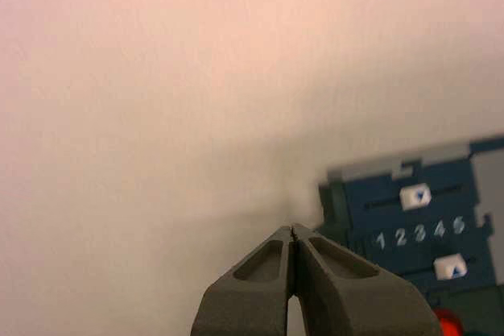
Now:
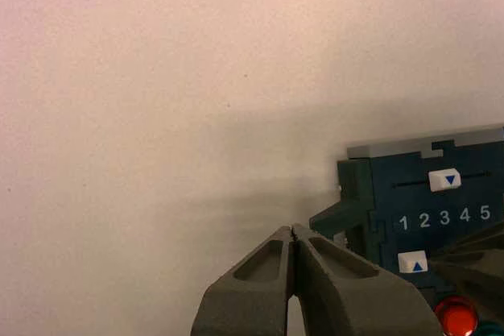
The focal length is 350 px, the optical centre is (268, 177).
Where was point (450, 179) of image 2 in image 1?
[420, 194]
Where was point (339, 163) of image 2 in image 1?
[319, 186]
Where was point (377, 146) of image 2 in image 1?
[349, 167]
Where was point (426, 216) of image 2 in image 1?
[402, 231]
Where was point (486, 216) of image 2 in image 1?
[461, 227]
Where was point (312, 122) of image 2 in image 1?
[292, 148]
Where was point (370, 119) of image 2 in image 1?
[347, 142]
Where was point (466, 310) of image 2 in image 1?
[450, 322]
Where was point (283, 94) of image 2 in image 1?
[263, 123]
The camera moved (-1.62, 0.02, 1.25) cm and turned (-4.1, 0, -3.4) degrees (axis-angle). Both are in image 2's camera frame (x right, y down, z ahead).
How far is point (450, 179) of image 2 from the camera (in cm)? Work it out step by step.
Match in image 1: (420, 194)
Lens distortion: small
Without the rotation = (420, 194) rotated by (4.1, 0, 3.4) degrees = (419, 178)
Parallax in x = 419 - 450 = -31 px
Pixels from centre = 419 - 268 = 151 px
Depth = (focal length * move right - pixels from centre * move ahead) / parallax = (350 * (-1.62) - 151 * 1.25) / (-31) = (-567 - 188.75) / (-31) = -755.75 / (-31) = 24.4 cm
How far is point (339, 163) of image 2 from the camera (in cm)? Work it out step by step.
Match in image 1: (319, 186)
Lens distortion: small
Without the rotation = (319, 186) rotated by (4.1, 0, 3.4) degrees = (319, 164)
Parallax in x = 319 - 339 = -20 px
Pixels from centre = 319 - 268 = 51 px
Depth = (focal length * move right - pixels from centre * move ahead) / parallax = (350 * (-1.62) - 51 * 1.25) / (-20) = (-567 - 63.75) / (-20) = -630.75 / (-20) = 31.5 cm
